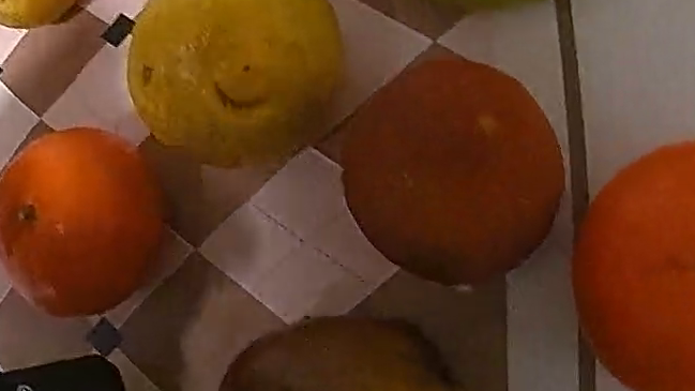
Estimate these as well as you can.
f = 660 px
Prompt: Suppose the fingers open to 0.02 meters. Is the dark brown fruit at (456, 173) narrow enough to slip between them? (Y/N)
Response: N

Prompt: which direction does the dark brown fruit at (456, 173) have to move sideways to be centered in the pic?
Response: left

